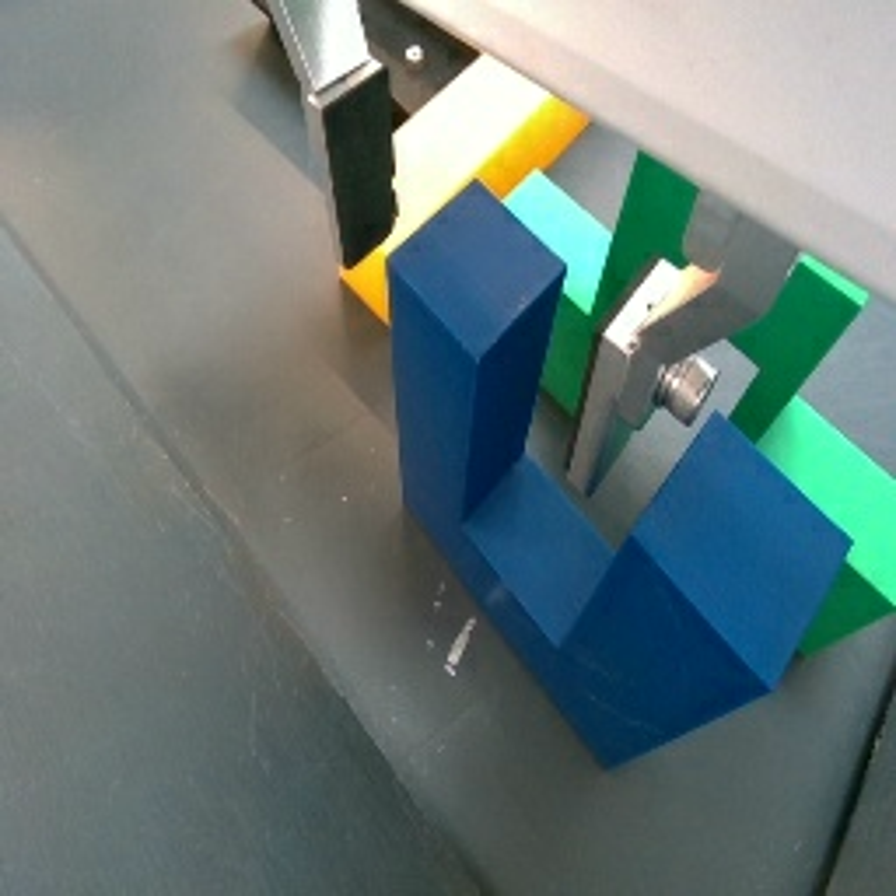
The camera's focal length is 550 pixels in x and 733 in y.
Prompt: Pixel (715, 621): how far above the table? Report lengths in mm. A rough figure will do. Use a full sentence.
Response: Relative to the table, the height of pixel (715, 621) is 99 mm.

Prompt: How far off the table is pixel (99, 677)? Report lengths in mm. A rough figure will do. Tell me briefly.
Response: Pixel (99, 677) is 50 mm above the table.

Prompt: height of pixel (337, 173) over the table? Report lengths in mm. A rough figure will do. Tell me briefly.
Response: Measured up from the table, pixel (337, 173) is at 84 mm.

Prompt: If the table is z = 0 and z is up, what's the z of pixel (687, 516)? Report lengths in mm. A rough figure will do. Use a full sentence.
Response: Relative to the table, the height of pixel (687, 516) is 99 mm.

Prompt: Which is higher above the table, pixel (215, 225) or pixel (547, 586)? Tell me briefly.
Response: Of pixel (215, 225) and pixel (547, 586), pixel (547, 586) is higher.

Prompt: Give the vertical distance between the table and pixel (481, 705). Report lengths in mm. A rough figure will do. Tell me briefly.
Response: Pixel (481, 705) is 0 mm above the table.

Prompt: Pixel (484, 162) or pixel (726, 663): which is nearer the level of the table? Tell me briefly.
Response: The one that's lower is pixel (484, 162).

